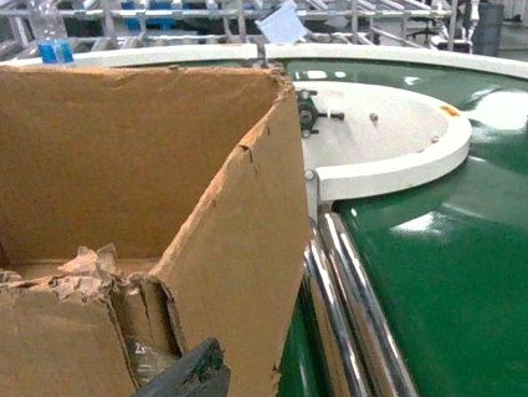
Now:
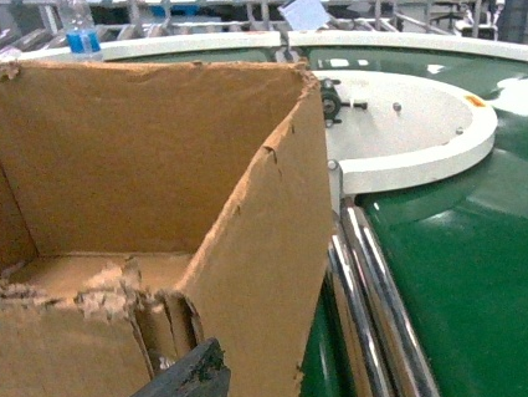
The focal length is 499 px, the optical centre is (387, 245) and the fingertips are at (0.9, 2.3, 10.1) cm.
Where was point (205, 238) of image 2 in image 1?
[181, 228]
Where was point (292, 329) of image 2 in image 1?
[269, 327]
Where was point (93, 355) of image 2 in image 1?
[68, 339]
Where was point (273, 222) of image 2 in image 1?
[249, 219]
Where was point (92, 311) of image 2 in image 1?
[67, 294]
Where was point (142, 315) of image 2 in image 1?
[117, 298]
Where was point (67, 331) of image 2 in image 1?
[41, 315]
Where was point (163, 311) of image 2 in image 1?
[138, 295]
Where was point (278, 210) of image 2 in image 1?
[254, 209]
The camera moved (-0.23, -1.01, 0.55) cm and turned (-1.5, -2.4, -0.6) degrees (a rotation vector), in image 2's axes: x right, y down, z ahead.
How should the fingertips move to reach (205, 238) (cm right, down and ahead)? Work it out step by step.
In image 1: (181, 228)
Lens distortion: small
Without the rotation = (181, 228) rotated by (1.5, 2.4, 0.6) degrees = (205, 213)
Disparity in y = 213 - 238 = -25 px
Pixels from centre = 213 - 245 = -32 px
Depth = (focal length * move down - pixels from centre * move ahead) / disparity = (499 * (-1.01) - (-32) * 0.55) / (-25) = (-503.99 - (-17.6)) / (-25) = -486.39 / (-25) = 19.5 cm
Right of the camera = (x - centre x) * depth / focal length = (205 - 387) * 19.5 / 499 = -7.1 cm
Down from the camera = (y - centre y) * depth / focal length = (238 - 245) * 19.5 / 499 = -0.3 cm
Offset = (right, down, depth) - fingertips = (-7.1, -0.3, 19.5) - (0.9, 2.3, 10.1) = (-8.0, -2.6, 9.4) cm
If I closed now, would that point be between the fingertips? no
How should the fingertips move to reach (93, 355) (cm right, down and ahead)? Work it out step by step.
In image 1: (68, 339)
Lens distortion: small
Without the rotation = (68, 339) rotated by (1.5, 2.4, 0.6) degrees = (97, 320)
Disparity in y = 320 - 355 = -35 px
Pixels from centre = 320 - 245 = 75 px
Depth = (focal length * move down - pixels from centre * move ahead) / disparity = (499 * (-1.01) - 75 * 0.55) / (-35) = (-503.99 - 41.25) / (-35) = -545.24 / (-35) = 15.6 cm
Right of the camera = (x - centre x) * depth / focal length = (93 - 387) * 15.6 / 499 = -9.2 cm
Down from the camera = (y - centre y) * depth / focal length = (355 - 245) * 15.6 / 499 = 3.4 cm
Offset = (right, down, depth) - fingertips = (-9.2, 3.4, 15.6) - (0.9, 2.3, 10.1) = (-10.1, 1.1, 5.5) cm
If I closed now, would that point be between the fingertips? no
